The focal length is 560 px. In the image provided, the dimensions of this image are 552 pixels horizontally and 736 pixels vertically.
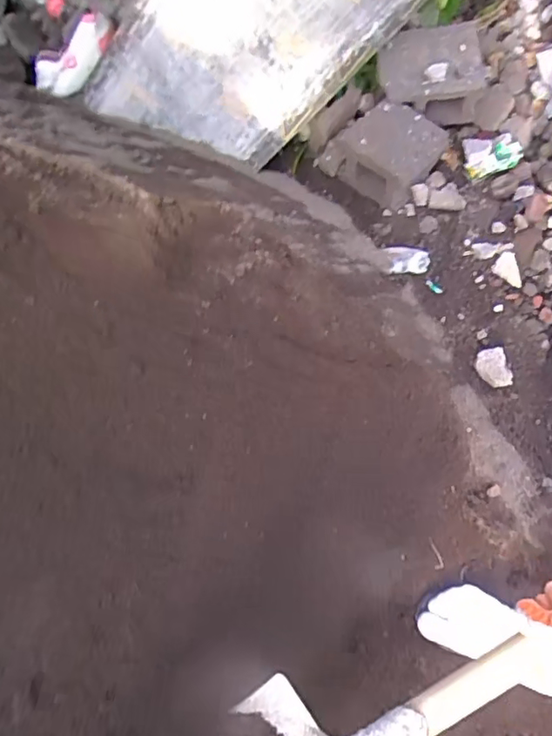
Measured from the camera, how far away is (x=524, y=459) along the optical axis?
1087mm

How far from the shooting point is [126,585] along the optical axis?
835mm

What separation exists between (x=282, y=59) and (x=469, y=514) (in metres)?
1.001

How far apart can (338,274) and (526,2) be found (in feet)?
3.314

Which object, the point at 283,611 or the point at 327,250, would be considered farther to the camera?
the point at 327,250

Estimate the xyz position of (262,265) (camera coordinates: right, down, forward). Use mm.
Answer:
(-25, -189, 1021)

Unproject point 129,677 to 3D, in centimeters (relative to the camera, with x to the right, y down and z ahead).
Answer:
(-20.9, 43.9, 79.1)

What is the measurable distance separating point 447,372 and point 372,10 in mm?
771

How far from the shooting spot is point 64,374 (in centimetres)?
86.9

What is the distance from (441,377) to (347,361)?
194mm

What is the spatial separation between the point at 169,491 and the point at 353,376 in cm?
40.4

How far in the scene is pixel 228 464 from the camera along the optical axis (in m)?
0.968

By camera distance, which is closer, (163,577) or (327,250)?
(163,577)

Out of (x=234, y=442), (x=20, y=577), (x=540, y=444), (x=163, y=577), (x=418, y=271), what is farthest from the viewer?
(x=418, y=271)

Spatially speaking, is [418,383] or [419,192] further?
[419,192]

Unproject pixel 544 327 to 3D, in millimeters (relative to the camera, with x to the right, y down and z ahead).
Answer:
(575, -86, 1191)

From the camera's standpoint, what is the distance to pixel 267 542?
0.950 meters

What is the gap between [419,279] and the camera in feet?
4.191

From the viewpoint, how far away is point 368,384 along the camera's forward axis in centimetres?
106.8

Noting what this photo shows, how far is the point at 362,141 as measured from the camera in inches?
49.23

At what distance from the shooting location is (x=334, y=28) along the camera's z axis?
119.2cm

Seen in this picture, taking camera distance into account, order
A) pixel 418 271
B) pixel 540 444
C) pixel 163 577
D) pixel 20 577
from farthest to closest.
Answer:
pixel 418 271 > pixel 540 444 > pixel 163 577 > pixel 20 577

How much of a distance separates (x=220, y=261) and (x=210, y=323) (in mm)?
112
